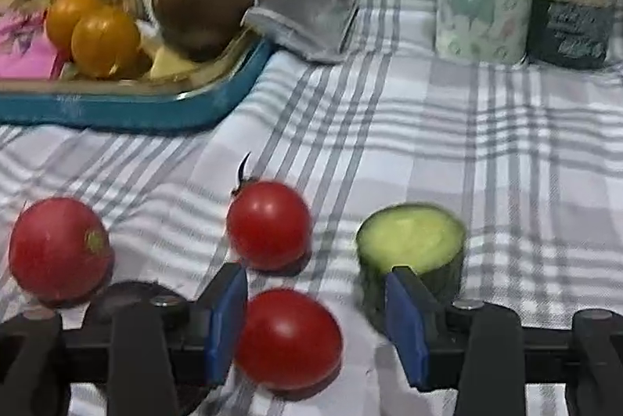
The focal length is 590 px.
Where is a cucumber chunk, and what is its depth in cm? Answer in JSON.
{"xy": [423, 237], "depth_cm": 19.1}
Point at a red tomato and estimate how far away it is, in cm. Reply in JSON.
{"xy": [289, 344], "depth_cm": 17.1}
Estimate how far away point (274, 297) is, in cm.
18.1
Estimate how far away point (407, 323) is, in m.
0.107
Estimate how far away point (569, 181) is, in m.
0.262
